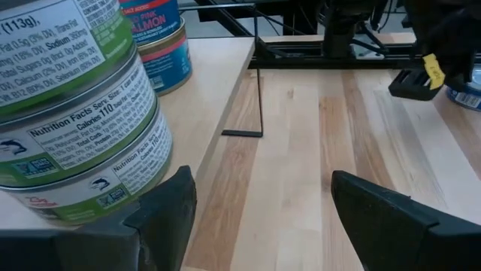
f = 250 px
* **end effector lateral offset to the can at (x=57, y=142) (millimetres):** left 80
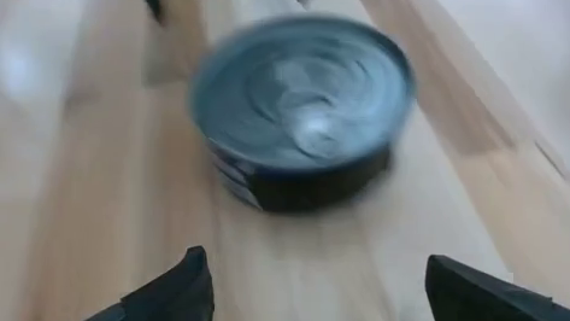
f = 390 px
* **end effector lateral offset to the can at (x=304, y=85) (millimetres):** left 4
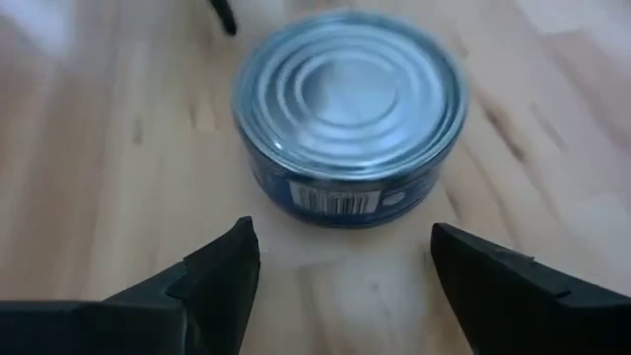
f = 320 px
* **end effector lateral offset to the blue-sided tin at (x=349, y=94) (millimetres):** left 1
